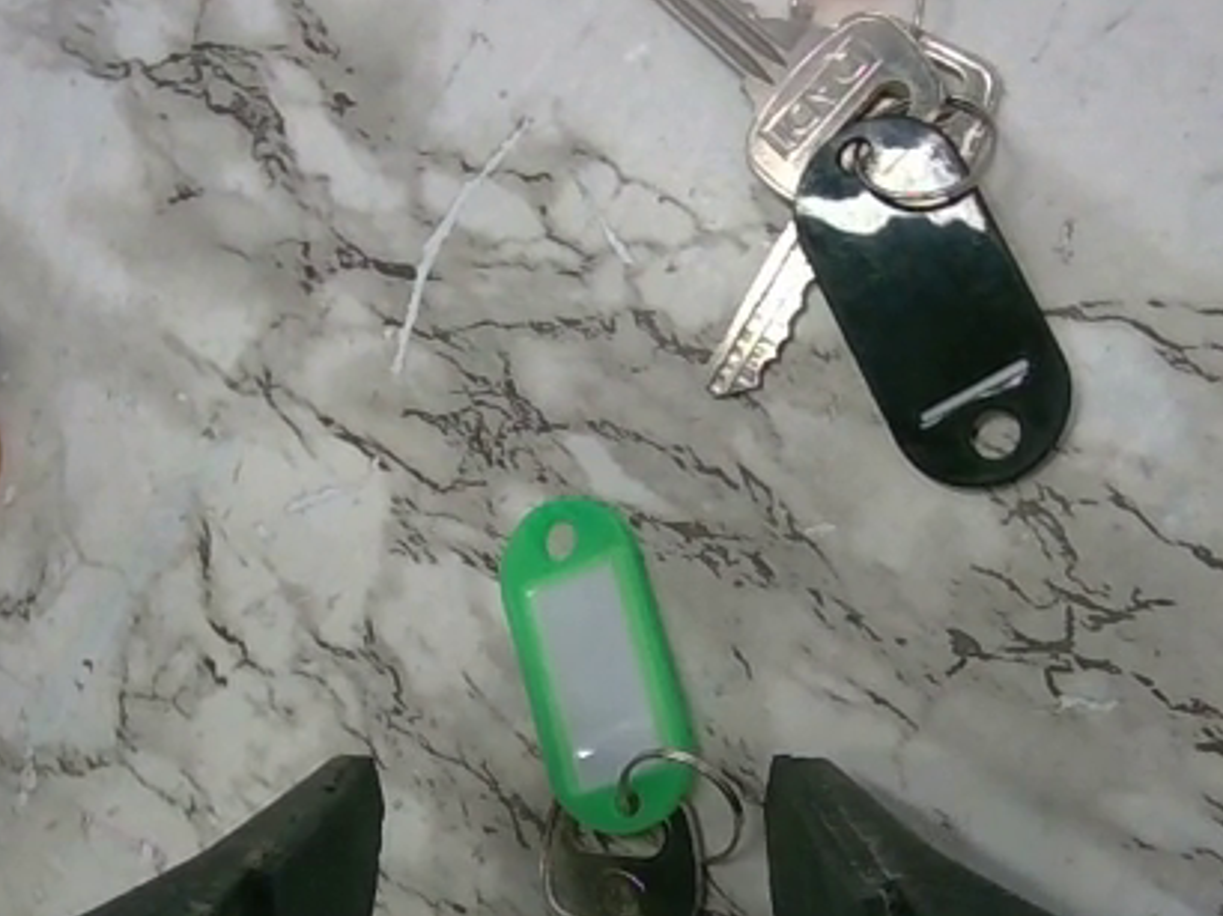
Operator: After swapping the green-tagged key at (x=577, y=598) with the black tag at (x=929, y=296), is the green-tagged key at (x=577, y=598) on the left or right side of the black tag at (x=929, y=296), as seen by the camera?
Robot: right
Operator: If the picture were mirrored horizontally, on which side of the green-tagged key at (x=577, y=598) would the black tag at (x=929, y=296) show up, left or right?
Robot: left
